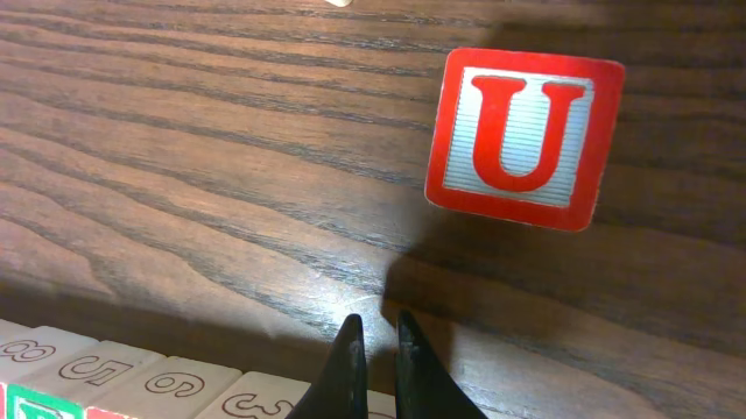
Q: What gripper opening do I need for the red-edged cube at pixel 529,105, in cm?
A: 3.0 cm
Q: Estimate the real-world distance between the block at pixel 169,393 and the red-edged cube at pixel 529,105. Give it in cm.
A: 12.1 cm
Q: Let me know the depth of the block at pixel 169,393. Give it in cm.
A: 10.9 cm
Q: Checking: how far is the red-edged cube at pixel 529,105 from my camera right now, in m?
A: 0.067 m
